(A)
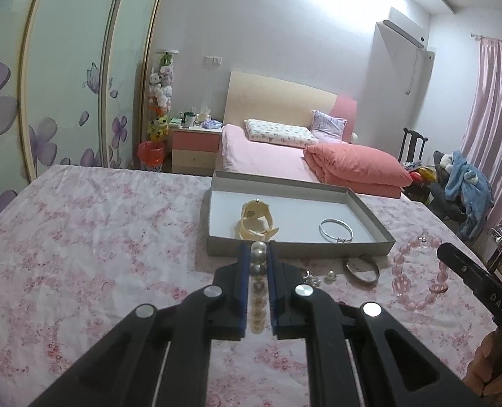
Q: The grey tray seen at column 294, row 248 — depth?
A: 30 cm.
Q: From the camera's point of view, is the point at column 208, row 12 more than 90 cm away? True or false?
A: True.
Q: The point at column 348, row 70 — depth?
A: 202 cm.
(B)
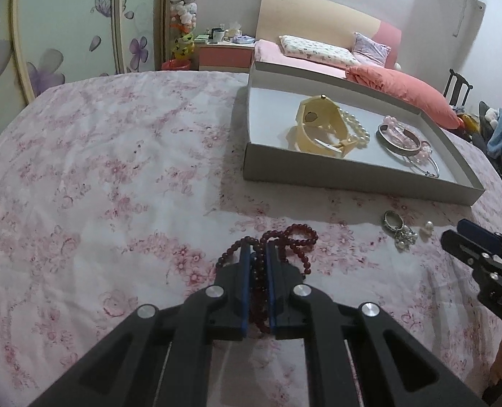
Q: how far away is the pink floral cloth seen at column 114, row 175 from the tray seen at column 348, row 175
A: 19 cm.
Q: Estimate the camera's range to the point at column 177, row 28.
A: 139 cm.
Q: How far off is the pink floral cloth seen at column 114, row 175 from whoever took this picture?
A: 16 cm.
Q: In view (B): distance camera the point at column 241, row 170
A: 18 cm.
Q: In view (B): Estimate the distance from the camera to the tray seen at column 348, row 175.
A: 16 cm.
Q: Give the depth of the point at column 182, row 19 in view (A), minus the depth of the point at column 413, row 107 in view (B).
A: 124 cm.
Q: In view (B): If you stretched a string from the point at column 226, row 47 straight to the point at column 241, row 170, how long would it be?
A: 177 cm.
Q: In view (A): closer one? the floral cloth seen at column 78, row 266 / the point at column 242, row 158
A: The floral cloth seen at column 78, row 266.
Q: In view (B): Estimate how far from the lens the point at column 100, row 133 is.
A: 19 cm.
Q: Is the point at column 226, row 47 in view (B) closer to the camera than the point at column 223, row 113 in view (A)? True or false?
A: True.
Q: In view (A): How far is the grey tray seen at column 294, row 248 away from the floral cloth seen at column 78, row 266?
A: 30 cm.
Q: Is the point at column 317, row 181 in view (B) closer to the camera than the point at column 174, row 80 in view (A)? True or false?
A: True.
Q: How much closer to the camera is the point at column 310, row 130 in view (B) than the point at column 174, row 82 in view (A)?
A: 165 cm.
